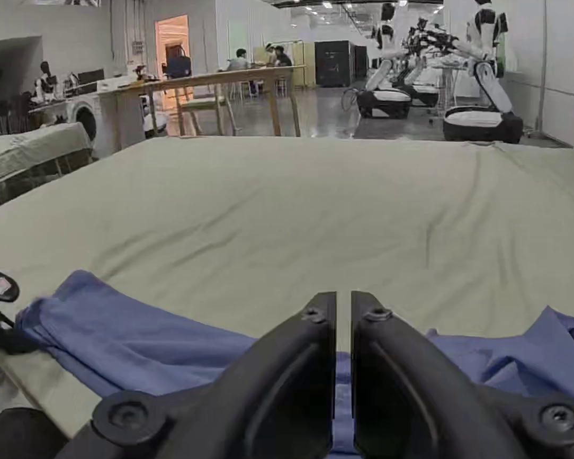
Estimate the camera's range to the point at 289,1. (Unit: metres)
It's about 6.429 m away.
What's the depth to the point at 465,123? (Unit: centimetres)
I'd estimate 202.3 cm.
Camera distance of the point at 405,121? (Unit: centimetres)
I'd estimate 338.4 cm.
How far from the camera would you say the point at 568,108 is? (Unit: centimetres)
177.1 cm from the camera.
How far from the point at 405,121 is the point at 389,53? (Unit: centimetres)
90.0 cm
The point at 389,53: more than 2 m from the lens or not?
yes
